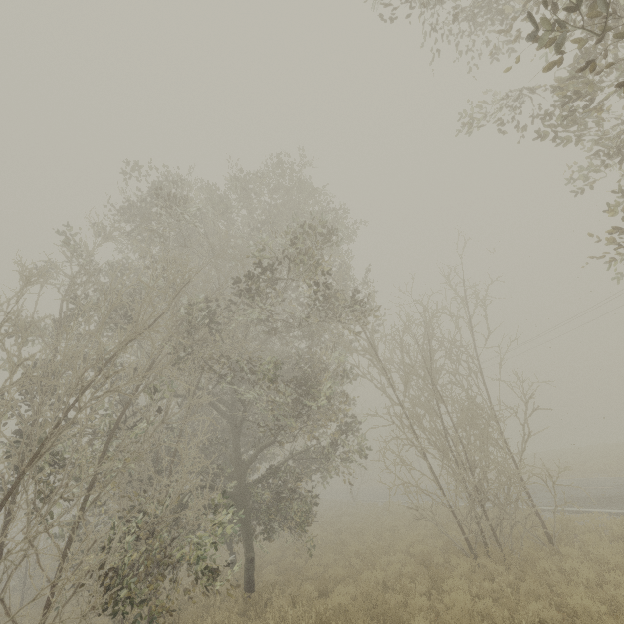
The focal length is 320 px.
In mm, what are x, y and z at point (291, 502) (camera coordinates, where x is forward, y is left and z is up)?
(11986, 801, -7109)

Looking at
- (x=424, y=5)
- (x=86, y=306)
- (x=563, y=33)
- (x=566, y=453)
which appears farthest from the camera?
(x=566, y=453)

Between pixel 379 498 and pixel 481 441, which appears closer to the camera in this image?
pixel 481 441

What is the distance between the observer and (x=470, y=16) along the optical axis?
6.37 m

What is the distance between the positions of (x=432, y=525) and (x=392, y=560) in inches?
134

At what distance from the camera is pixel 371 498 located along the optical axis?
32283 mm

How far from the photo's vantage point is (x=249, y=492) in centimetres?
1216

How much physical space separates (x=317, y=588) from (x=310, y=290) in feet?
31.7

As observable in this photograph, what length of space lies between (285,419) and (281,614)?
505cm

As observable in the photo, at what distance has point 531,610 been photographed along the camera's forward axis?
6.87m

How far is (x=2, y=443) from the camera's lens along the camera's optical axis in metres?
9.27

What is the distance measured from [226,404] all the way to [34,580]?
46.1 ft

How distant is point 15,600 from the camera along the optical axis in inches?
738

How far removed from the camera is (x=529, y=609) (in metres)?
6.95

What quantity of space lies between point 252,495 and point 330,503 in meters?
22.7

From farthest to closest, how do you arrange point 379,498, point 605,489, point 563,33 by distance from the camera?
point 379,498
point 605,489
point 563,33

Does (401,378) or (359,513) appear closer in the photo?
(401,378)

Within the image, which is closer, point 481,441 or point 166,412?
point 166,412

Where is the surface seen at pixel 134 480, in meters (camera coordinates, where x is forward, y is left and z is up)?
(9.62, 5.37, -5.07)

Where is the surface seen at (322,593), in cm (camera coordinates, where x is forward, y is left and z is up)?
(1037, -34, -910)

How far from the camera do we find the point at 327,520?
2281 centimetres

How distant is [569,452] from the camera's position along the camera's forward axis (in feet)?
113

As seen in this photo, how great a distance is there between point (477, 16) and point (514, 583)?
14000 millimetres
